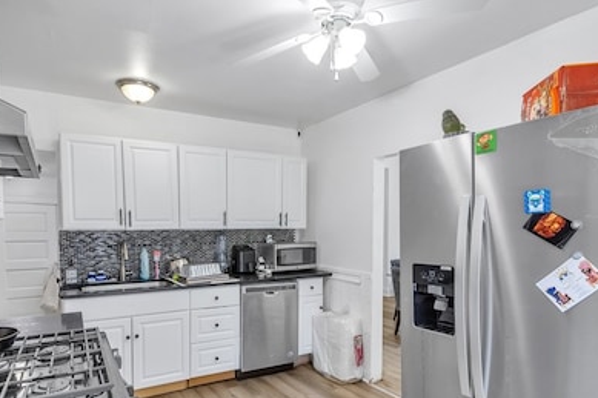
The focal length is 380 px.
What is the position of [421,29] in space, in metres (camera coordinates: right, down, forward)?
(0.66, -0.92, 2.24)

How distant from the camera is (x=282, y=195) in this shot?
3.98 m

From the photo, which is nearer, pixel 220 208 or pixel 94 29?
pixel 94 29

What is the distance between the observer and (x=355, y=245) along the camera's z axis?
11.6 feet

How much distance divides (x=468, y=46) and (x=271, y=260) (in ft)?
7.68

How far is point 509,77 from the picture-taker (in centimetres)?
245

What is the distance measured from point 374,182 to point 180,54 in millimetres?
1826

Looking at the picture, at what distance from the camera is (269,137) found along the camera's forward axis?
4.29m

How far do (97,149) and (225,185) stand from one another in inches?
44.7

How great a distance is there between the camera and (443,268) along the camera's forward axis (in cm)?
187

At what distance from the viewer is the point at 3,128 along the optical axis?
103cm

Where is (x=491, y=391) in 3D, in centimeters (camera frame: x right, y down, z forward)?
(82, 83, 165)

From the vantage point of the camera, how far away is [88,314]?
2.67 m

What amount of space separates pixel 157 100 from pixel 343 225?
2.03 m

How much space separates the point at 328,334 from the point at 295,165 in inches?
68.2

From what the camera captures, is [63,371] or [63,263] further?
[63,263]

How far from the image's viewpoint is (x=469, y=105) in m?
2.65

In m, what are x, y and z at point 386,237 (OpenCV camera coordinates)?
(1.35, 0.63, 6.12)

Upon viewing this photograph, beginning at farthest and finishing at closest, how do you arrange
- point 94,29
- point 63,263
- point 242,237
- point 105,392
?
1. point 242,237
2. point 63,263
3. point 94,29
4. point 105,392

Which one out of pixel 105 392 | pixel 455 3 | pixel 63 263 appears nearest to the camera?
pixel 105 392

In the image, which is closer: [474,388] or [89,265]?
[474,388]

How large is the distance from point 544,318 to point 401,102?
204cm

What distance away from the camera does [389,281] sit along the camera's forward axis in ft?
20.5
